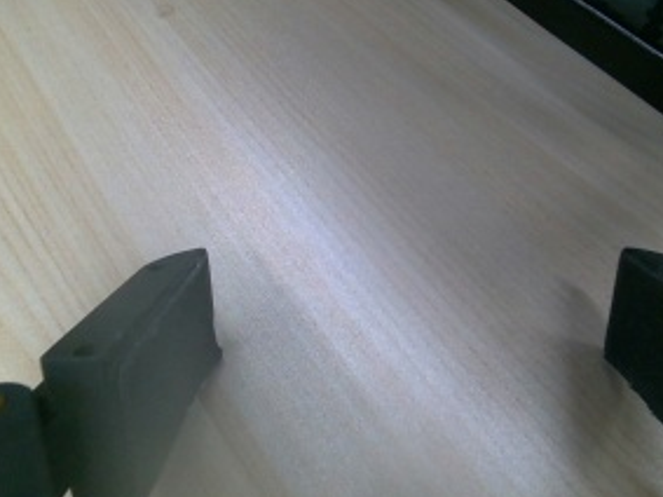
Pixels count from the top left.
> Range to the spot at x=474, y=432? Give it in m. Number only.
0.093
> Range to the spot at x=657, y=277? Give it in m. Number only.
0.073
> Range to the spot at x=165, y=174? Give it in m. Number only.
0.128
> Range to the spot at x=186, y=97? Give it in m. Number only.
0.139
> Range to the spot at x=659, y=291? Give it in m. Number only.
0.073
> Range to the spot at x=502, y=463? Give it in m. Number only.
0.090
